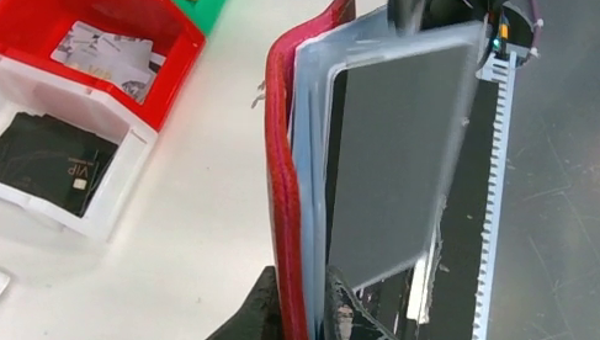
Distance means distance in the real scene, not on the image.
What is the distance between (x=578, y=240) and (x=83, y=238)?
49.9cm

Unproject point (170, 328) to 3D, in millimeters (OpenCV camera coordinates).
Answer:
(-118, 145, 480)

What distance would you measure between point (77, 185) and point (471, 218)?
392 mm

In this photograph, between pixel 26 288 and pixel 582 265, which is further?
pixel 582 265

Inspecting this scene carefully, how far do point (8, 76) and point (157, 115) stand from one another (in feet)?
0.453

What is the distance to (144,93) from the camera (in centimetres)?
56.1

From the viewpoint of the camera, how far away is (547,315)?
1.671ft

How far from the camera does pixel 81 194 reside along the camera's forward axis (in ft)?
1.671

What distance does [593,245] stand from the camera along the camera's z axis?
0.543 metres

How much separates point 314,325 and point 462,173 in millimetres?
495

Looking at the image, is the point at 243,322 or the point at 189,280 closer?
the point at 243,322

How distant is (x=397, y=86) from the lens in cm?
15.1

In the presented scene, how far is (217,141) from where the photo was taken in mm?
559

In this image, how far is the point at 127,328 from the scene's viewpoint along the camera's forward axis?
1.567ft

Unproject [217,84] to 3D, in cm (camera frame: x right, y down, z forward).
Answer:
(-8.9, -9.1, 58.5)

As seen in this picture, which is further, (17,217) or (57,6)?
(57,6)

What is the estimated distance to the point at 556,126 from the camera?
597 mm

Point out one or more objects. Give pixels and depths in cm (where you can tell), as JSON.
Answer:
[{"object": "holder", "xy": [283, 159]}, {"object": "grey-blue credit card", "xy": [396, 147]}, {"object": "black card", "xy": [44, 159], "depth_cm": 52.1}]
